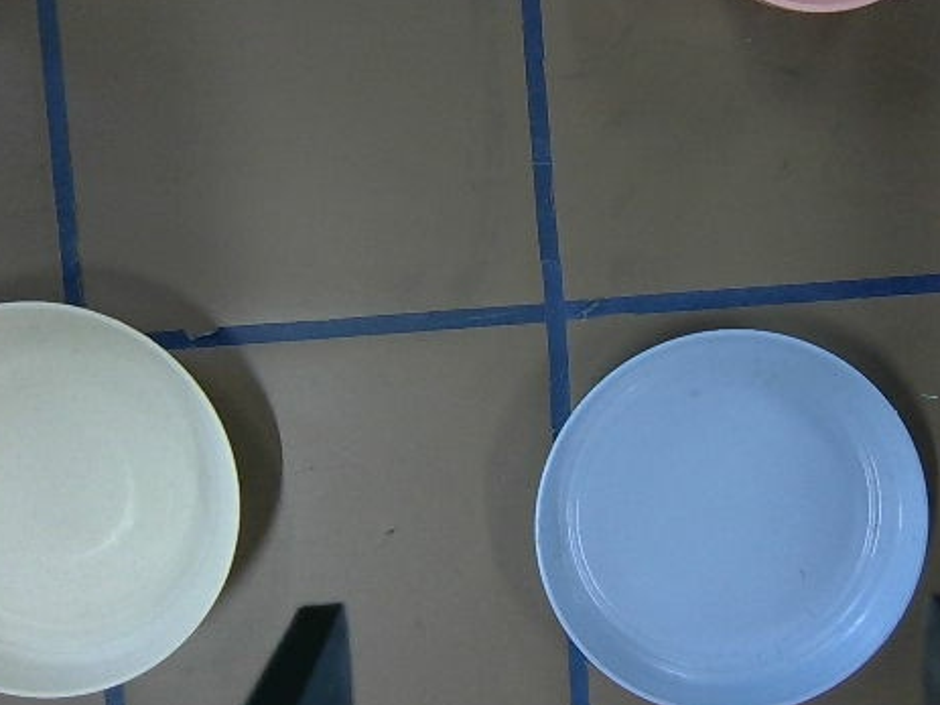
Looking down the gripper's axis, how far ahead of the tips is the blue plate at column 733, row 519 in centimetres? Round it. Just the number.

33

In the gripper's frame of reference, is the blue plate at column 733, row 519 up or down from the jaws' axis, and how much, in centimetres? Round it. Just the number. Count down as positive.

11

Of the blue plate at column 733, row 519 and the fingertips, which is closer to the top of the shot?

the blue plate at column 733, row 519

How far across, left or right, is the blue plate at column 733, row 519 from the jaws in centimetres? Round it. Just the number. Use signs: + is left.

-8

